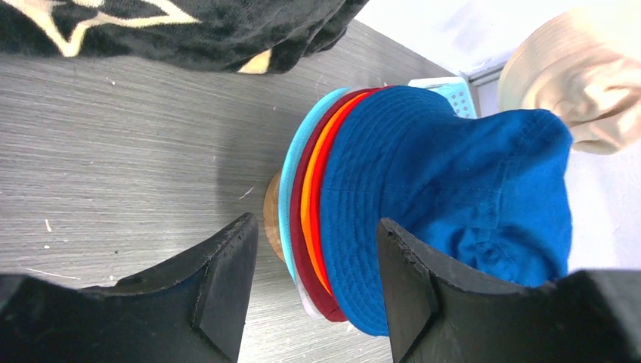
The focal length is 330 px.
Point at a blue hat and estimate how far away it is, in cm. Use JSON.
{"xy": [457, 175], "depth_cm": 21.9}
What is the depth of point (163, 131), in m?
0.342
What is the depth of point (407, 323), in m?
0.095
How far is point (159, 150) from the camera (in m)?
0.336
